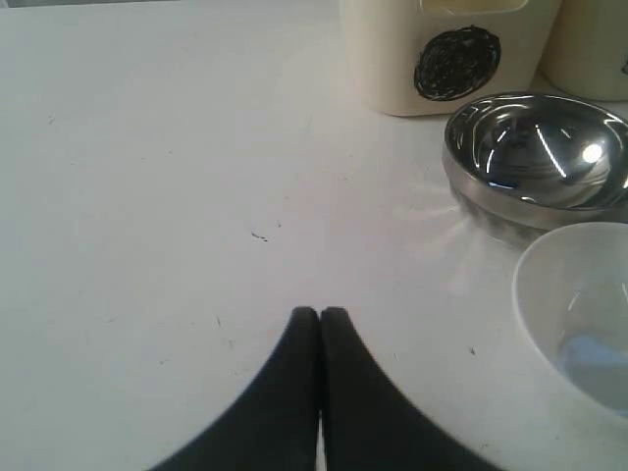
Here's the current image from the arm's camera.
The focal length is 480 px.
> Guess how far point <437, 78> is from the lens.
Maybe 362 millimetres.
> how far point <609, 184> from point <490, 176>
Straight line: 66 millimetres.
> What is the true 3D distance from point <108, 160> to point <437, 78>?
About 253 millimetres apart.
